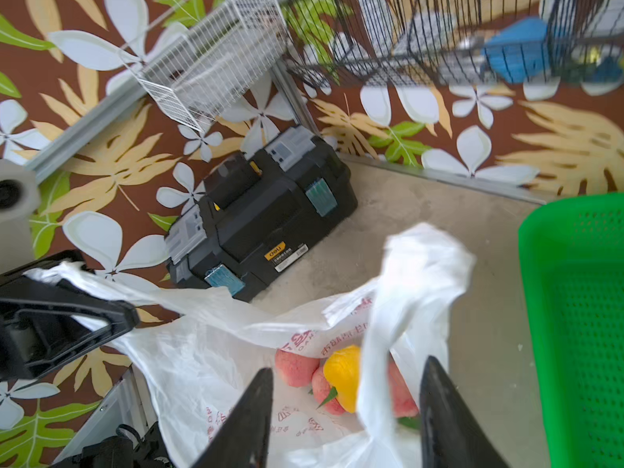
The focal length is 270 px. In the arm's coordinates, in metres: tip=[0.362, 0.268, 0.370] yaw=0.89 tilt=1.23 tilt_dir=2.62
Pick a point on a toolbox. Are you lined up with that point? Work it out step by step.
Toolbox: at (259, 223)
Spot straight below the gripper: (439, 459)
Gap right in the image ≈ -0.230 m
Gap up in the image ≈ 0.332 m
Image right, in the arm's axes = (cos(yaw), sin(yaw)) = (cos(0.89), sin(0.89)) = (0.629, 0.777)
Image up, in the arm's axes = (-sin(yaw), cos(yaw)) = (-0.777, 0.629)
Move = gap right × image right + gap up × image up = -0.230 × (0.629, 0.777) + 0.332 × (-0.777, 0.629) = (-0.403, 0.030) m
Target = tip + move = (0.362, 0.268) + (-0.403, 0.030) = (-0.041, 0.298) m
Length of the move = √((-0.403)² + 0.030²) = 0.404 m
Lined up (within 0.02 m)? 0.404 ≥ 0.02, so no
